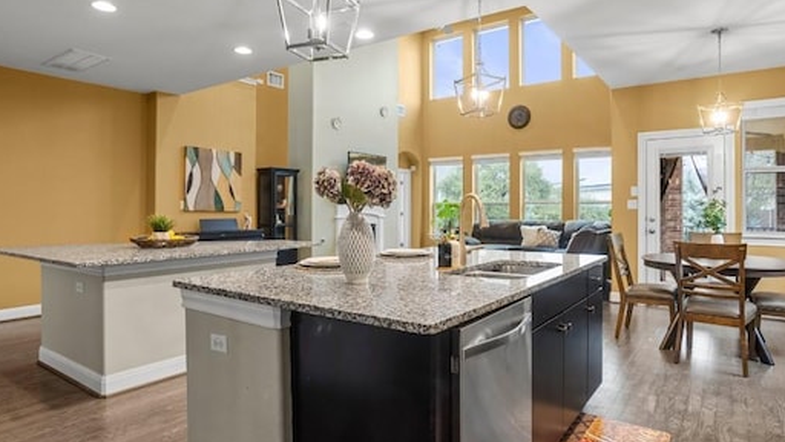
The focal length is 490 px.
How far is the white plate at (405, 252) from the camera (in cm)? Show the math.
Edges: (379, 253), (431, 253)
True size ≈ 32.8 cm
Apparent size = 431 − 379 = 52 px
Distance from the camera = focal length × true size ÷ apparent size = 490 × 32.8 ÷ 52 = 309.1 cm
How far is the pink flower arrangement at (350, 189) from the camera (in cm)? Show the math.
Edges: (315, 191), (395, 179)
True size ≈ 32.8 cm
Apparent size = √((395 − 315)² + (191 − 179)²) = 81 px
Distance from the camera = focal length × true size ÷ apparent size = 490 × 32.8 ÷ 81 = 198.4 cm
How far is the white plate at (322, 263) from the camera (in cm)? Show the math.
Edges: (298, 263), (340, 262)
True size ≈ 20.9 cm
Apparent size = √((340 − 298)² + (263 − 262)²) = 42 px
Distance from the camera = focal length × true size ÷ apparent size = 490 × 20.9 ÷ 42 = 243.8 cm
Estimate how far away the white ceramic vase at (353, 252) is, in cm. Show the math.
Edges: (356, 211), (356, 284)
True size ≈ 29.2 cm
Apparent size = 284 − 211 = 73 px
Distance from the camera = focal length × true size ÷ apparent size = 490 × 29.2 ÷ 73 = 196.0 cm
